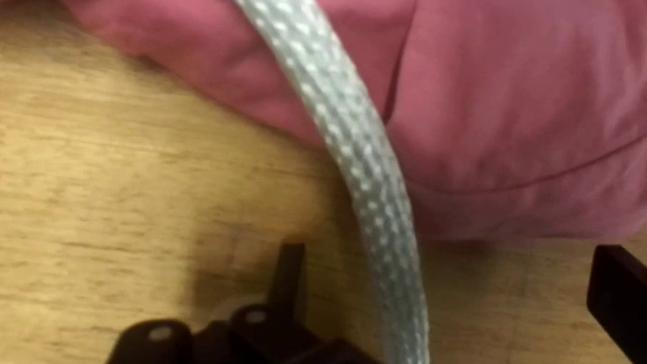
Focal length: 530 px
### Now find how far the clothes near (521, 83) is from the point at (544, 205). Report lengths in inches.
~1.3in

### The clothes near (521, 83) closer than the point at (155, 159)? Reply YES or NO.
YES

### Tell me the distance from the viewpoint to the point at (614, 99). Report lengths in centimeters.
~12.4cm

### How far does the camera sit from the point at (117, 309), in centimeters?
~15.6cm

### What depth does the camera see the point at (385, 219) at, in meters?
~0.127m

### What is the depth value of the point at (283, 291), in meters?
~0.128m

